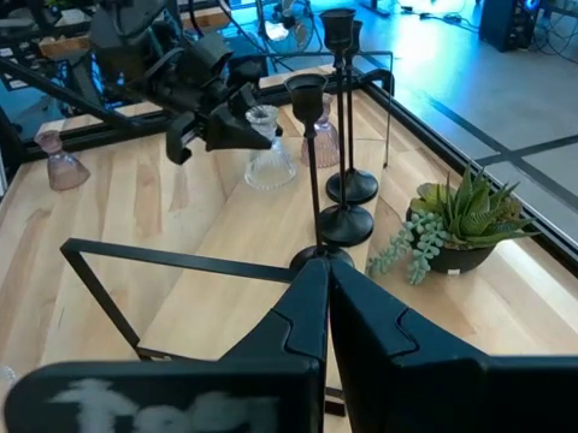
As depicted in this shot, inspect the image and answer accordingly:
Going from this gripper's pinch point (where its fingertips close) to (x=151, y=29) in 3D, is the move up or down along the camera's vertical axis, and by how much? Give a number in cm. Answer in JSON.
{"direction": "up", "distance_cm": 22.4}

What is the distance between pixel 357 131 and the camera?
0.734 meters

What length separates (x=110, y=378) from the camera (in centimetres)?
3.4

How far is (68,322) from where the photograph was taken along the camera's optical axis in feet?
1.501

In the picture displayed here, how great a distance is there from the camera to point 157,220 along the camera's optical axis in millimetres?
588

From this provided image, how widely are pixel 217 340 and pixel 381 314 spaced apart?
0.319 metres

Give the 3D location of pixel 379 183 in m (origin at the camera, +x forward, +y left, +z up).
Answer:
(0.602, -0.140, 0.051)

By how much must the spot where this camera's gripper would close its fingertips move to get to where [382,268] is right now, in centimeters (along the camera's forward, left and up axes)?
(35.0, -9.7, -4.3)

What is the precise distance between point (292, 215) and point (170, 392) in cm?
45.9

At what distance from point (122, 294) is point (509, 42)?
12.469 ft

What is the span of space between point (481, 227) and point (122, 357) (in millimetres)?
390

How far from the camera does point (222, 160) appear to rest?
2.299ft

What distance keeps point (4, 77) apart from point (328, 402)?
0.791 m

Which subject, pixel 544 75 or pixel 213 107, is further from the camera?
pixel 544 75

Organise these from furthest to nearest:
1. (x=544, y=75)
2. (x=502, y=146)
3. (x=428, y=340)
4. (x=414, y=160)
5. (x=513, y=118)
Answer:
1. (x=544, y=75)
2. (x=513, y=118)
3. (x=502, y=146)
4. (x=414, y=160)
5. (x=428, y=340)

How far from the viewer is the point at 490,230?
1.241 ft

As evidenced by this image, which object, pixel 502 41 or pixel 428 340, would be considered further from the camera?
pixel 502 41

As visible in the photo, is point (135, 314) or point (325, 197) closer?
point (135, 314)

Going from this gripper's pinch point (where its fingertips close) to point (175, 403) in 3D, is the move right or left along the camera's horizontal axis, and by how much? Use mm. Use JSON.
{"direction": "left", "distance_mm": 22}

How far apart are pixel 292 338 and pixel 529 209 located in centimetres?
52.6

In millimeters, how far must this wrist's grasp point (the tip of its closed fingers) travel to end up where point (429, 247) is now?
331

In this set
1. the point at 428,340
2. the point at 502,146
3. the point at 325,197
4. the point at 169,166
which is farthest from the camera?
the point at 502,146

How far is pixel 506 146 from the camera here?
2.131 meters

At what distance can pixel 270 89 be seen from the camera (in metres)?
0.887

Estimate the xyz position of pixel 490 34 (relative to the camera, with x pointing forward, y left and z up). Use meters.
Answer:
(3.378, -1.770, 1.601)

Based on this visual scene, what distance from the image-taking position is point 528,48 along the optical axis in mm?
3191

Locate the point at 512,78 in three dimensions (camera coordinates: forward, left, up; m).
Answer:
(2.778, -1.613, 0.995)
